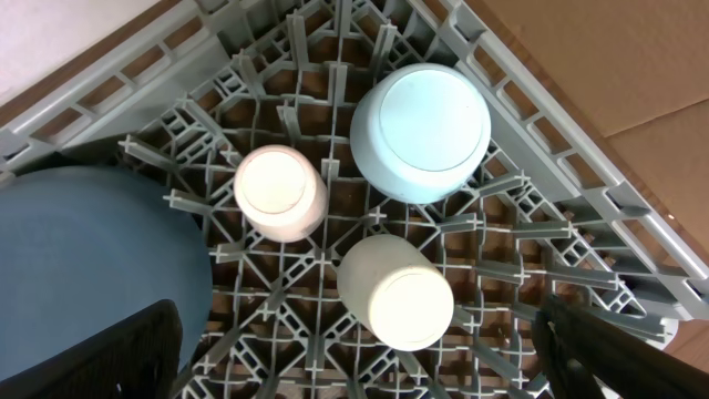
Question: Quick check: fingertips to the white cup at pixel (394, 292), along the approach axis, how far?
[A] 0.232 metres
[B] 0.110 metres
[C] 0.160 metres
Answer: [B] 0.110 metres

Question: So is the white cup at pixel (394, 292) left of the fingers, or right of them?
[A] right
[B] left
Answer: [A] right

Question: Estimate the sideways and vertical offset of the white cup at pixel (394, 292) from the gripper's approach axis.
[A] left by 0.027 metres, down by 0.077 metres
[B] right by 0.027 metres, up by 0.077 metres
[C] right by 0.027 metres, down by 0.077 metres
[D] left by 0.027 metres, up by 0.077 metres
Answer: [C] right by 0.027 metres, down by 0.077 metres

